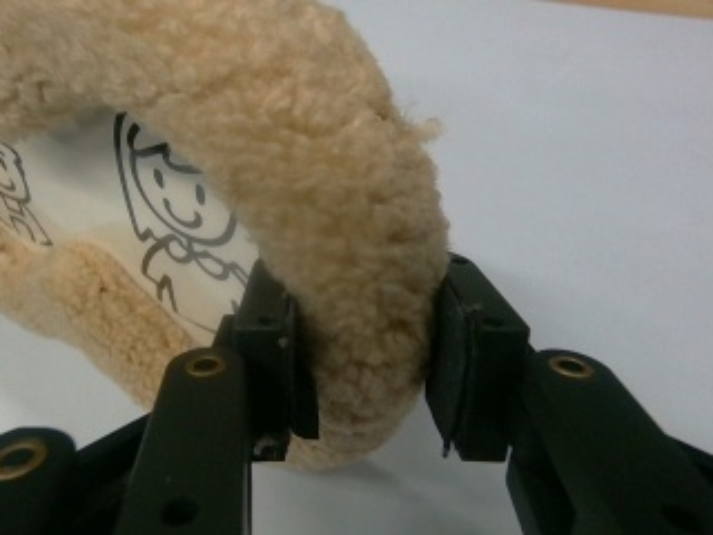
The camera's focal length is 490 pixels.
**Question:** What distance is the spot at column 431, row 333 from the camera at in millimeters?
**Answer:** 90

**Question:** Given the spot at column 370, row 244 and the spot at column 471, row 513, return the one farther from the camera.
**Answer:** spot at column 471, row 513

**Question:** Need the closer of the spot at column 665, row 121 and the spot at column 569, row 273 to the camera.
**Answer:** spot at column 569, row 273

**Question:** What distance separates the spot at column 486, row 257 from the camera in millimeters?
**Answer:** 194

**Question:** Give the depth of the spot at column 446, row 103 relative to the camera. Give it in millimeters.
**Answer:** 255

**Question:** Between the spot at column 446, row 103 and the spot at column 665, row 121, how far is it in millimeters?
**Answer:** 100

